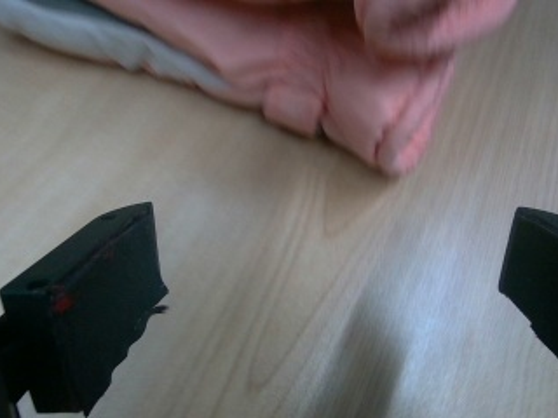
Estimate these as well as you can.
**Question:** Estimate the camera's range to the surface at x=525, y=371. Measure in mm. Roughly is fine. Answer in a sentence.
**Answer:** As far as I can tell, the surface at x=525, y=371 is 124mm from the camera.

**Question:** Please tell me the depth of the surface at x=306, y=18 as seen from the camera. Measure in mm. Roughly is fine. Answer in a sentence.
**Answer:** Relative to the camera, the surface at x=306, y=18 sits at a depth of 141mm.

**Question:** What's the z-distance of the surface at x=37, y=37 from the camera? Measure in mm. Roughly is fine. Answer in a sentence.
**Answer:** From the lens, the surface at x=37, y=37 is about 168mm away.

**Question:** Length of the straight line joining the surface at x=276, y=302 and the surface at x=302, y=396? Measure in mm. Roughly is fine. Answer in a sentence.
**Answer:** The surface at x=276, y=302 and the surface at x=302, y=396 sit about 30mm from each other.

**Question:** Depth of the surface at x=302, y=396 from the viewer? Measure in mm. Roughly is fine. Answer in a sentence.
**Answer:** The z-distance from the camera to the surface at x=302, y=396 is 117mm.

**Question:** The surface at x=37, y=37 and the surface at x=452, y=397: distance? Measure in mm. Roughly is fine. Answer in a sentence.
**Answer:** The straight-line distance between the surface at x=37, y=37 and the surface at x=452, y=397 is 217mm.

